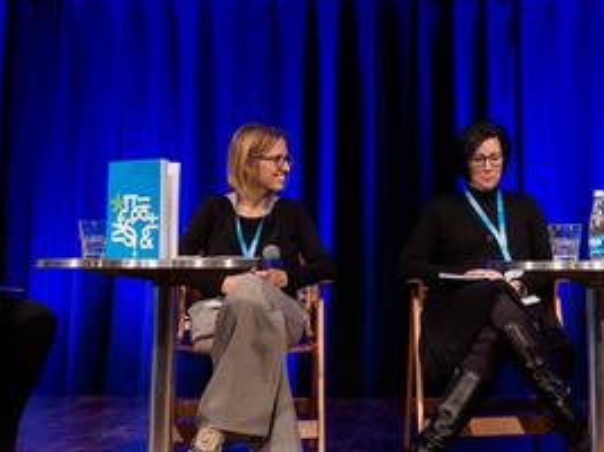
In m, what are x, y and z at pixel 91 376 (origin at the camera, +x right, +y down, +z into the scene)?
(-1.29, 0.94, 5.51)

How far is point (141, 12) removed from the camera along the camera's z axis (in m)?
5.68

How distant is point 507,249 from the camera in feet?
10.8

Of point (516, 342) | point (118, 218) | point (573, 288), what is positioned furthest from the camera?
point (573, 288)

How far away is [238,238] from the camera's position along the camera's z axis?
3.21 meters

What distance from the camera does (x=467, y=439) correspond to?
3.95 meters

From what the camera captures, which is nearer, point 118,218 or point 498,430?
point 118,218

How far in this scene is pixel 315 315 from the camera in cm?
325

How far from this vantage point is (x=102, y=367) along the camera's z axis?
5550 mm

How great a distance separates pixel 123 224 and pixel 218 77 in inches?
141

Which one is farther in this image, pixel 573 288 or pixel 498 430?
pixel 573 288

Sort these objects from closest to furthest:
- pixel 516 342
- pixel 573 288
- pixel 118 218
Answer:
pixel 118 218
pixel 516 342
pixel 573 288

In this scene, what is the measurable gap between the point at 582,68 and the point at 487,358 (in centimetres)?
323

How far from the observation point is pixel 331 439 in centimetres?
390

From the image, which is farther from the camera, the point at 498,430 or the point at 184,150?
the point at 184,150

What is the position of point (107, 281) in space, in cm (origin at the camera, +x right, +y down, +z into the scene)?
(-120, 34, 550)

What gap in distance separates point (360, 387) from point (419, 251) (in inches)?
85.2

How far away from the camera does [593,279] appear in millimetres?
2051

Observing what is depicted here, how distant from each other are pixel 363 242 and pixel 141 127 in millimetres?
1627

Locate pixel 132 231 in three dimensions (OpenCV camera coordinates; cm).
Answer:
(-40, 1, 208)

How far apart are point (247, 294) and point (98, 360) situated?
320cm

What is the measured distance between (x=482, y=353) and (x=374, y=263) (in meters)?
2.68

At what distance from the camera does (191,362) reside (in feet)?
18.1
